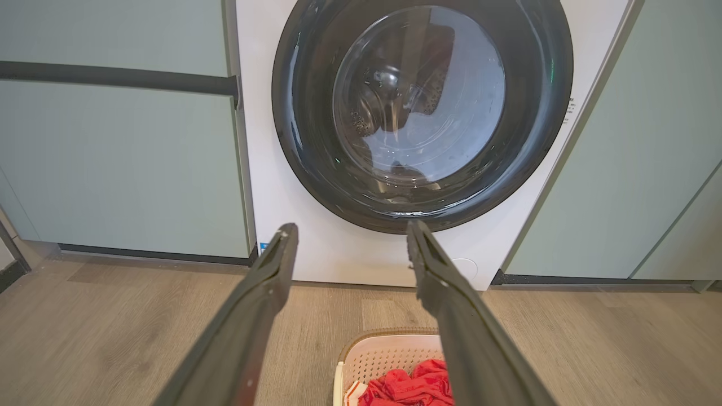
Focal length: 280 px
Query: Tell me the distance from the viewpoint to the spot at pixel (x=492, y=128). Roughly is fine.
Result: The distance from the camera to the spot at pixel (x=492, y=128) is 50 cm.
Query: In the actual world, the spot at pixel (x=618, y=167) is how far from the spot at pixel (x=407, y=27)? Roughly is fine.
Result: The spot at pixel (x=618, y=167) and the spot at pixel (x=407, y=27) sit about 55 cm from each other.
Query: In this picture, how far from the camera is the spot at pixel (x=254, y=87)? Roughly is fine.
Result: Looking through the camera, the spot at pixel (x=254, y=87) is about 45 cm away.
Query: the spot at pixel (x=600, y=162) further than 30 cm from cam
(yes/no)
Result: yes
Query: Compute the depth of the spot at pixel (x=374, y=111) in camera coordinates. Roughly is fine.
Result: The estimated depth of the spot at pixel (x=374, y=111) from the camera is 50 cm.
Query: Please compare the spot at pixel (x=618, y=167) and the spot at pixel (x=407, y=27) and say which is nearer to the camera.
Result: Comparing how far the spot at pixel (x=618, y=167) and the spot at pixel (x=407, y=27) are from the camera, the nearer is the spot at pixel (x=407, y=27).
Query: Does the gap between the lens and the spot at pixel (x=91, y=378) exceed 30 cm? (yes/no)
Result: yes
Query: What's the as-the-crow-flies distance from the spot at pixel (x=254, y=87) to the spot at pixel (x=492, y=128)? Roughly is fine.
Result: The spot at pixel (x=254, y=87) and the spot at pixel (x=492, y=128) sit about 42 cm from each other.
